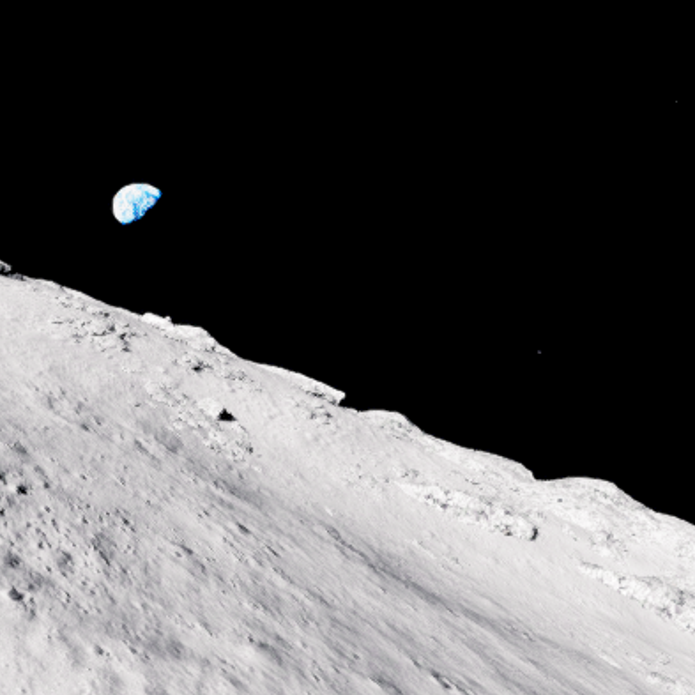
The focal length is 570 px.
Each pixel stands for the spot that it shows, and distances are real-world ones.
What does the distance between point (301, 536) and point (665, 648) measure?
27.2m

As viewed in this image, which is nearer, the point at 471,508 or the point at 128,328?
the point at 471,508

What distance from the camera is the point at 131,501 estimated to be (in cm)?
2322

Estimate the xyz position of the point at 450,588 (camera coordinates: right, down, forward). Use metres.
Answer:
(6.28, 14.88, 35.21)

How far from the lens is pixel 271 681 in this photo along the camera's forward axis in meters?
14.9

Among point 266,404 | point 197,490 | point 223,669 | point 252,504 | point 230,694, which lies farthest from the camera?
point 266,404

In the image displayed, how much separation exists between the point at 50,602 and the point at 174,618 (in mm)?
3389

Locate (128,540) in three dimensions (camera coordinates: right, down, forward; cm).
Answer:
(-765, 675, 1958)

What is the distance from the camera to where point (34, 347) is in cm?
4221

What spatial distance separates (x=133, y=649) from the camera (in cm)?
1387

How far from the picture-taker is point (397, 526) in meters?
43.1

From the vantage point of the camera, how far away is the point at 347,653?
725 inches

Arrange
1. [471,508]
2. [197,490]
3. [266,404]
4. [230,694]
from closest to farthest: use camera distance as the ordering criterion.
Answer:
[230,694] < [197,490] < [471,508] < [266,404]

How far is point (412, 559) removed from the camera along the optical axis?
37.9m

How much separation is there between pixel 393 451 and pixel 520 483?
651 inches

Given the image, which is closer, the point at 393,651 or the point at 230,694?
the point at 230,694

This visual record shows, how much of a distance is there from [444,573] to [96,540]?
25.9 m

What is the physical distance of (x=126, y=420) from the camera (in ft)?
122

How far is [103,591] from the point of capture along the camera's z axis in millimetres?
15877

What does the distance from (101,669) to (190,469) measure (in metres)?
20.7

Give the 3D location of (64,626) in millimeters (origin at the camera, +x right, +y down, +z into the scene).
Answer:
(-6867, 6798, 13610)

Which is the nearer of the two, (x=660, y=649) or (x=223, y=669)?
(x=223, y=669)

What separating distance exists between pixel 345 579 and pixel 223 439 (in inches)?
739
